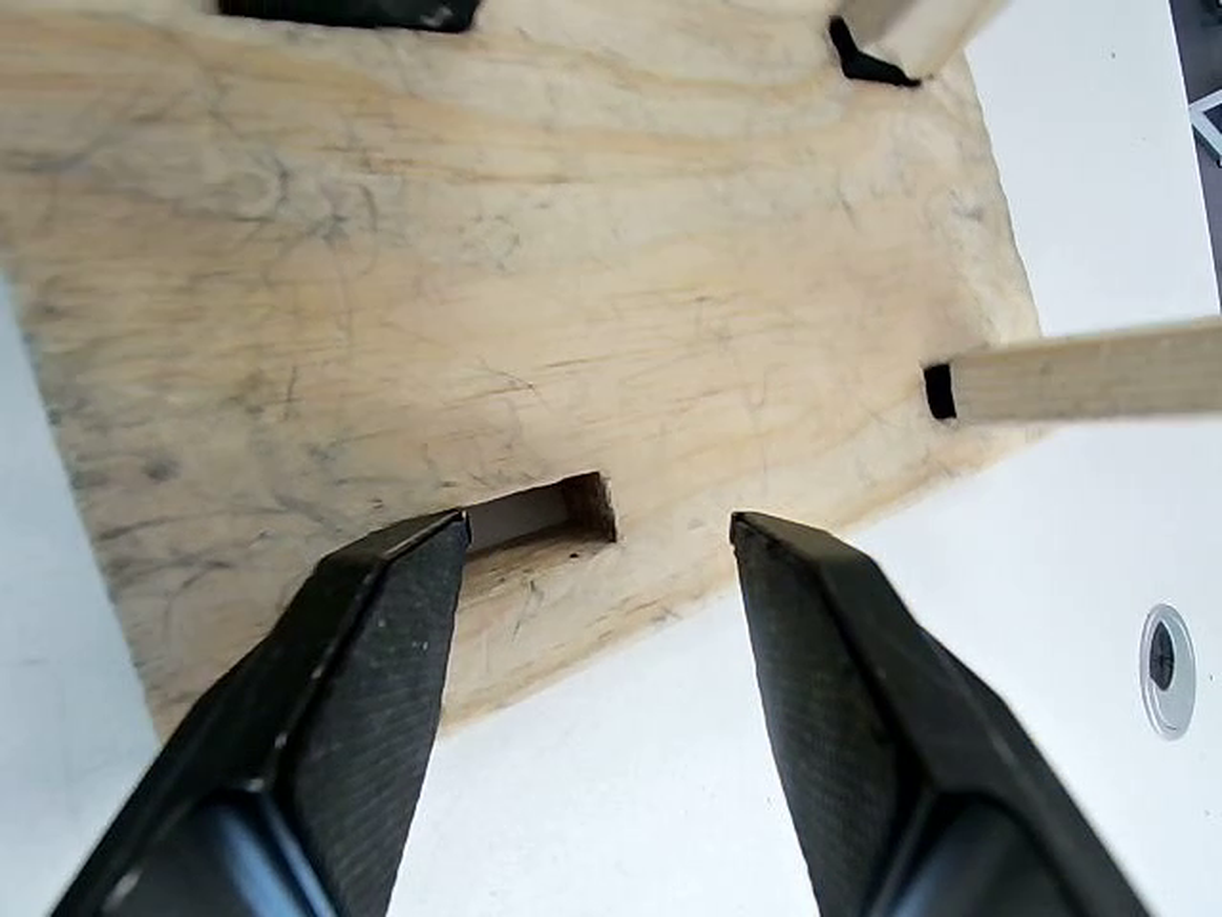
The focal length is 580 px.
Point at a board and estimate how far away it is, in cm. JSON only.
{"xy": [346, 281], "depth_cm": 9.5}
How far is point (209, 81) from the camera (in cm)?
8.8
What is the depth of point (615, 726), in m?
0.117
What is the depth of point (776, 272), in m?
0.138
